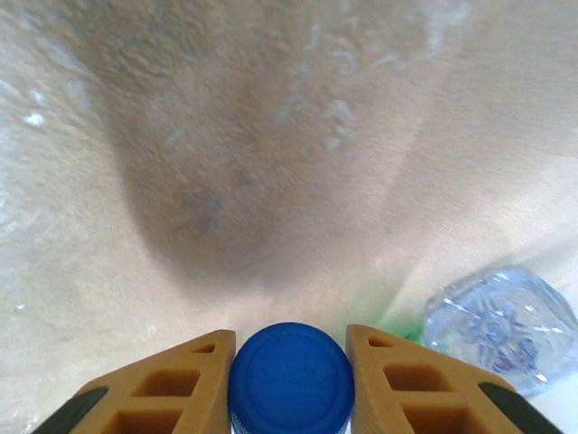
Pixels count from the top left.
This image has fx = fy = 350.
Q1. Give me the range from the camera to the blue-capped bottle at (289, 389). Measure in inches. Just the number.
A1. 3.1

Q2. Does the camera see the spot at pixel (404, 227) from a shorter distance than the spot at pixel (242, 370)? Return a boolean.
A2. False

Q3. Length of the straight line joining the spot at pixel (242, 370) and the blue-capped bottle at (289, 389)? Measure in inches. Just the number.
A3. 0.4

